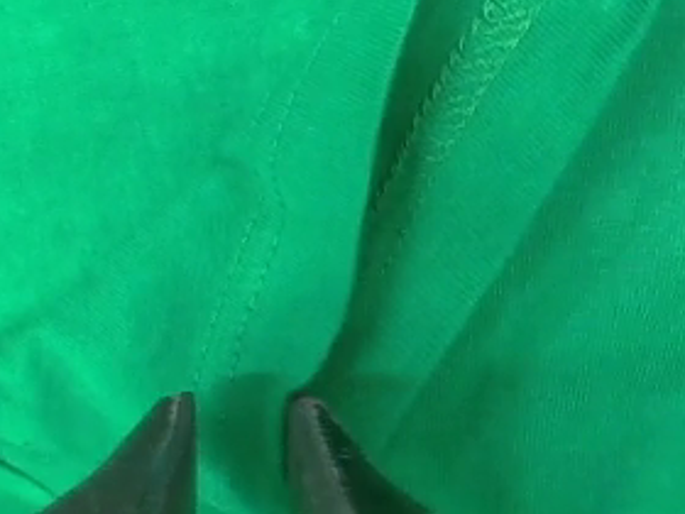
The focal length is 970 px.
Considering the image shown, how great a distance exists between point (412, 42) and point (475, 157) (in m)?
0.019

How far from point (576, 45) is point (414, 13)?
2.3 cm

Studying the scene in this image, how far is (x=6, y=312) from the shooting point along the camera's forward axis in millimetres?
173

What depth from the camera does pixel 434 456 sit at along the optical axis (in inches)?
6.29

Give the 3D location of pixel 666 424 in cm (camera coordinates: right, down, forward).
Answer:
(5.0, 2.6, 15.4)

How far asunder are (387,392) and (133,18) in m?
0.074

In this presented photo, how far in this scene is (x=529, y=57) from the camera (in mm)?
137

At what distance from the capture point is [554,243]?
0.494 ft

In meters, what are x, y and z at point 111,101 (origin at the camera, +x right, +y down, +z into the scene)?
(-0.039, -0.026, 0.161)

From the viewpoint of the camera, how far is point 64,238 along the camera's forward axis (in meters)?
0.168

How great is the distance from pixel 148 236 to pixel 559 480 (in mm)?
79

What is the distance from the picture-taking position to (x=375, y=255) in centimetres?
14.9

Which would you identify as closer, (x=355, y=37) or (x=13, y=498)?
(x=355, y=37)

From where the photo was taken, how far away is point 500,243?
5.67 inches

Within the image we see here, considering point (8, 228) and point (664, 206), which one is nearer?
point (664, 206)

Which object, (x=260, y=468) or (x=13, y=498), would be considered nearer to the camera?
(x=260, y=468)

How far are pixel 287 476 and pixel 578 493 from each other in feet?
0.155

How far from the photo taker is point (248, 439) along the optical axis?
157 millimetres

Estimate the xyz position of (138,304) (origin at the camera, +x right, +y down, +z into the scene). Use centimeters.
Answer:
(-3.5, 0.8, 16.3)

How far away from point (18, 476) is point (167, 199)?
61 mm

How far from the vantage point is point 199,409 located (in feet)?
0.522
